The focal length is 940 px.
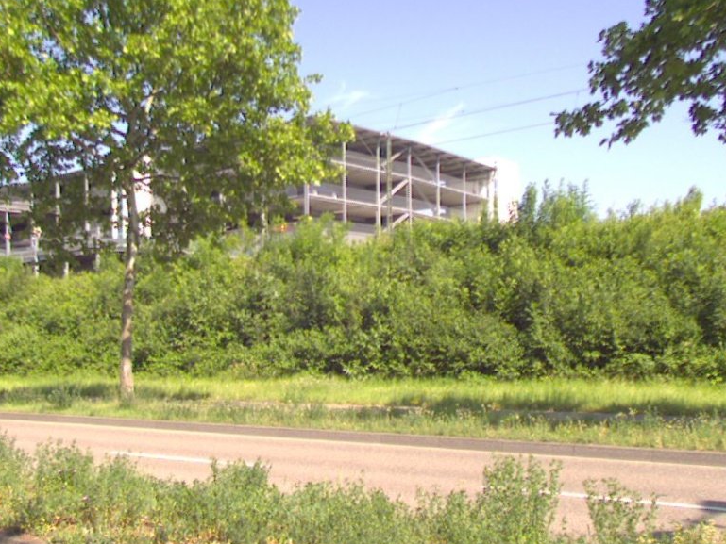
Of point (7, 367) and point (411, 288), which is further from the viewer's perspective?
point (7, 367)

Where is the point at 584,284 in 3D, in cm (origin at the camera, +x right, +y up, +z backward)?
(633, -38, -2812)

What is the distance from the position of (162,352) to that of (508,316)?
46.7 feet

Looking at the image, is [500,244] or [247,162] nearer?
[247,162]

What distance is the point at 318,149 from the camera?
67.7ft

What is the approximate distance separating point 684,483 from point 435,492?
258 centimetres

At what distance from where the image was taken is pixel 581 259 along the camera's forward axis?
30.1 m

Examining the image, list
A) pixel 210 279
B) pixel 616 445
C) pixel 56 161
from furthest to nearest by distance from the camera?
pixel 210 279 > pixel 56 161 > pixel 616 445

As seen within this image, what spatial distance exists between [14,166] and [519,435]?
15.1 m

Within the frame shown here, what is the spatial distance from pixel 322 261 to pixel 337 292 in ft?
18.5

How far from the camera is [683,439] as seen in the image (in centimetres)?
1212

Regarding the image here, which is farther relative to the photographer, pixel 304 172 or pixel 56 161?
pixel 56 161

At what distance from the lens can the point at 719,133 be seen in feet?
53.6

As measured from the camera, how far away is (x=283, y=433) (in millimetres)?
15309

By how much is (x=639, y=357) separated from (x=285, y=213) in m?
9.75

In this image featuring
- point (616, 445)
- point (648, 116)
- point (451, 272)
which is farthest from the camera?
point (451, 272)

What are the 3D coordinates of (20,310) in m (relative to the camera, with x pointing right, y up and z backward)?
(-17.83, -1.91, -47.44)

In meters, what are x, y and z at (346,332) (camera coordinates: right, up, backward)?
(-0.58, -2.00, -31.73)

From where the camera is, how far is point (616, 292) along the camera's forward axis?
27.6m

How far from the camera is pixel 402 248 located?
3766 centimetres

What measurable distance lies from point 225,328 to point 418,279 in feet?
24.4

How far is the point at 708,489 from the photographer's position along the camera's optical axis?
31.6ft

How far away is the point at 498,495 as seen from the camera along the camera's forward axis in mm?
9311
